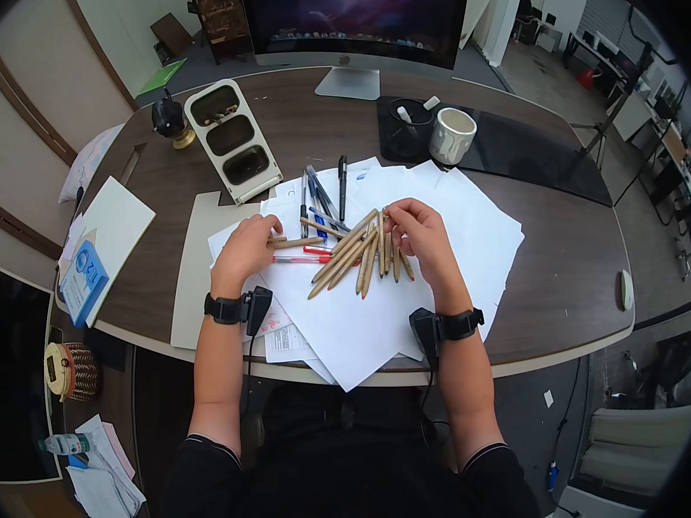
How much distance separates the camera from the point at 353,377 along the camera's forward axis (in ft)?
1.18

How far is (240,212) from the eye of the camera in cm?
47.6

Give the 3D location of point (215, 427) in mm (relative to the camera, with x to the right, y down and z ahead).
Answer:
(-161, 216, 257)

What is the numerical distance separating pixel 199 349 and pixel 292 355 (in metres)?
0.14

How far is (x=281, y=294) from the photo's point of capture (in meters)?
0.41

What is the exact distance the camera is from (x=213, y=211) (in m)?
0.48

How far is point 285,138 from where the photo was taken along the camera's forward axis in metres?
0.56

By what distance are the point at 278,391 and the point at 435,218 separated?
48.4 centimetres

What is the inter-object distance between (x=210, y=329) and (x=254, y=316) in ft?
0.21

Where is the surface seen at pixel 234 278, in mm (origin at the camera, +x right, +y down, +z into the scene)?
(-139, 25, 313)

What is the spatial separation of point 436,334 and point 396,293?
0.10m

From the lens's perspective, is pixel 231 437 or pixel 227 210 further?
pixel 227 210

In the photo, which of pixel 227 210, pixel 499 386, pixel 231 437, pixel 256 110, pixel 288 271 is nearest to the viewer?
pixel 231 437

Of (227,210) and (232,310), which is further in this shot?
(227,210)

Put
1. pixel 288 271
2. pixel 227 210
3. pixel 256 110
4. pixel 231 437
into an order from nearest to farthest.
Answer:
pixel 231 437 < pixel 288 271 < pixel 227 210 < pixel 256 110

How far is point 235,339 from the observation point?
33.3cm

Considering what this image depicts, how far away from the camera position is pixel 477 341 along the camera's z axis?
32.2cm

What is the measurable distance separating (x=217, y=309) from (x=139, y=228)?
0.37 m

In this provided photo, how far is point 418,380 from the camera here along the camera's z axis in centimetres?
38.5

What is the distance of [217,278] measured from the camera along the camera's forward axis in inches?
12.49

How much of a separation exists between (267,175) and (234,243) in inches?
7.41

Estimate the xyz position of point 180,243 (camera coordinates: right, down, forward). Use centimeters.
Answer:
(-32.9, -3.3, 45.7)

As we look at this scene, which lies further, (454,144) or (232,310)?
(454,144)
